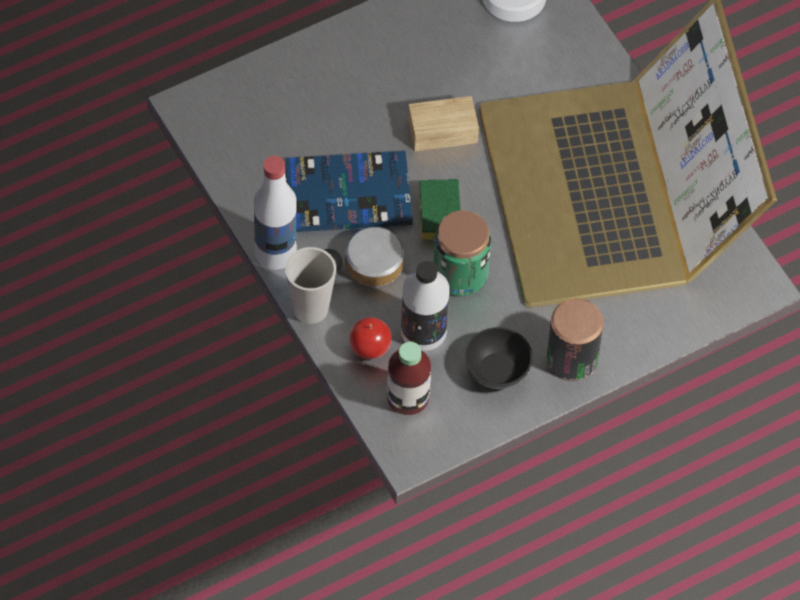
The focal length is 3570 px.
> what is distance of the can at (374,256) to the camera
approximately 16.9 feet
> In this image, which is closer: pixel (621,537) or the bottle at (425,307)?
the bottle at (425,307)
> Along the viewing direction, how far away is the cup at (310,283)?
approximately 16.8 feet
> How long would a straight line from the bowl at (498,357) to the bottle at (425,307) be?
approximately 0.5 feet
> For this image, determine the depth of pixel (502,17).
approximately 17.7 feet
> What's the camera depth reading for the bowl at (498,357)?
approximately 16.7 feet
